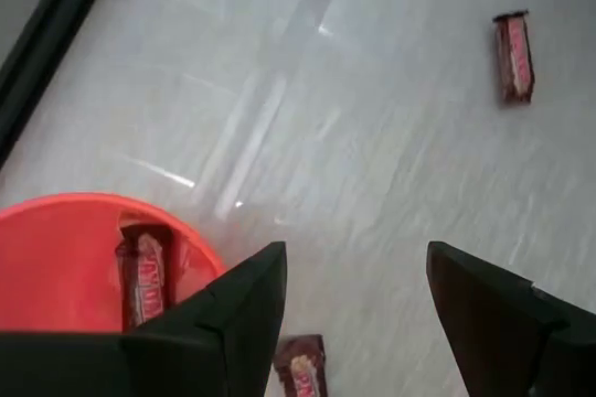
1. Judging by the camera image, is 'the gripper is not to the left of the brown PayDay bar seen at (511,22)' false or true?
False.
2. If the photo were rotated a quarter turn clockwise, would the brown PayDay bar end up nearer the bottom or top?
Bottom.
